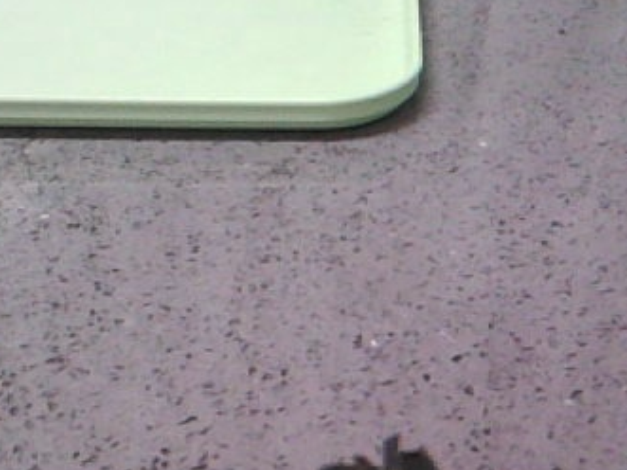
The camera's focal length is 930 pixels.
1. The spot at 593,25 is further than the spot at 459,353 by how much?
Options: 8.1 cm | 17.1 cm
17.1 cm
2. The spot at 607,84 vs the spot at 554,179: is the first one nearer the camera?
Options: Yes | No
No
3. For the log: distance between the spot at 607,84 and the spot at 593,25?
Options: 5.9 cm | 26.7 cm | 12.6 cm | 56.7 cm
5.9 cm
4. The spot at 326,423 is it farther from camera than the spot at 571,122?
Options: Yes | No
No
5. Say the depth of the spot at 235,76.
Options: 11.0 cm | 34.5 cm | 6.2 cm | 19.4 cm
34.5 cm
